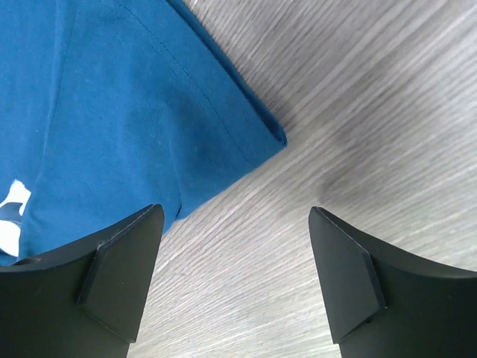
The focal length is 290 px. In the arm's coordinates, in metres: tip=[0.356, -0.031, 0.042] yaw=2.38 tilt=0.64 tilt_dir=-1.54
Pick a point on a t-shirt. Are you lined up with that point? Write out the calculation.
T-shirt: pixel (127, 104)
Spot straight below the gripper: (256, 191)
Offset right in the image ≈ -0.090 m
Offset up in the image ≈ 0.042 m
Image right, in the arm's axes = (cos(yaw), sin(yaw)) = (cos(2.38), sin(2.38)) = (-0.724, 0.690)
Image up, in the arm's axes = (-sin(yaw), cos(yaw)) = (-0.690, -0.724)
Move = offset right * image right + offset up * image up = -0.090 * (-0.724, 0.690) + 0.042 * (-0.690, -0.724) = (0.036, -0.093) m
Target = tip + move = (0.356, -0.031) + (0.036, -0.093) = (0.392, -0.124) m
Distance to move = sqrt(0.036^2 + (-0.093)^2) = 0.100 m
Lined up (within 0.02 m)? 0.100 >= 0.02, so no
